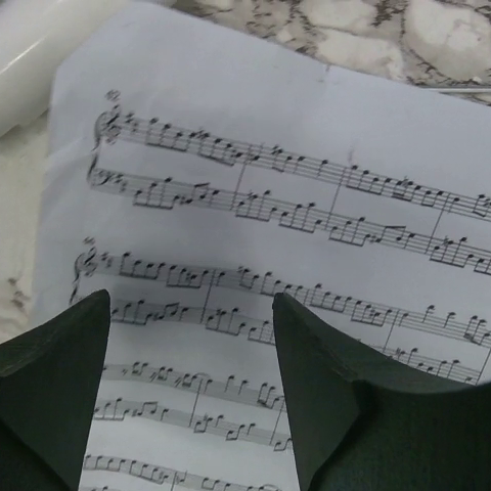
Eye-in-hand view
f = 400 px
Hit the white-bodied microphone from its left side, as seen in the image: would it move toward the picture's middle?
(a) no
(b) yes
b
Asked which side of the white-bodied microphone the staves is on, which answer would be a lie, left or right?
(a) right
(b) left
b
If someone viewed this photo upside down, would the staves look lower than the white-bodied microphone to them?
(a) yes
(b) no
b
